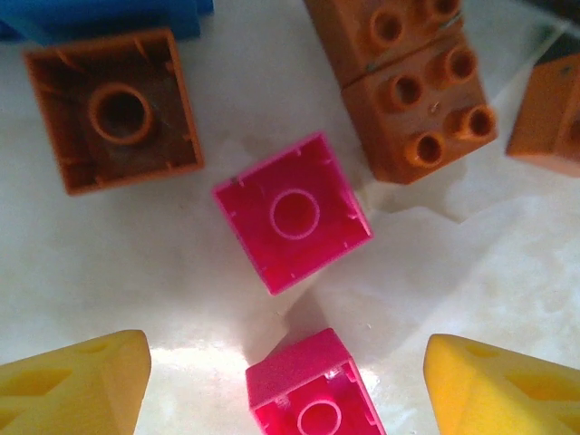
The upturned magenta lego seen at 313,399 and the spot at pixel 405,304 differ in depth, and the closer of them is the upturned magenta lego seen at 313,399.
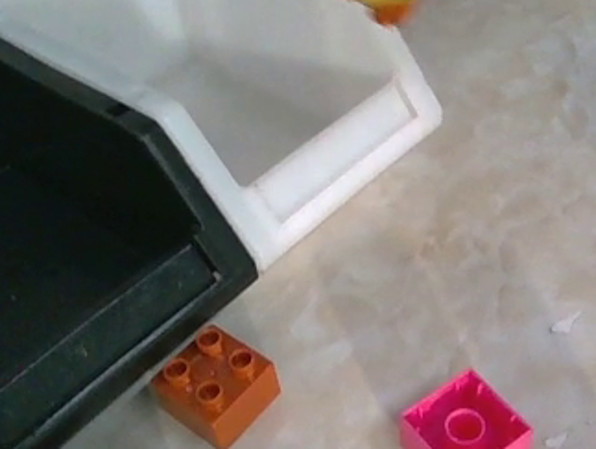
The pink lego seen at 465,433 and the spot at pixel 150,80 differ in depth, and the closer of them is the pink lego seen at 465,433.
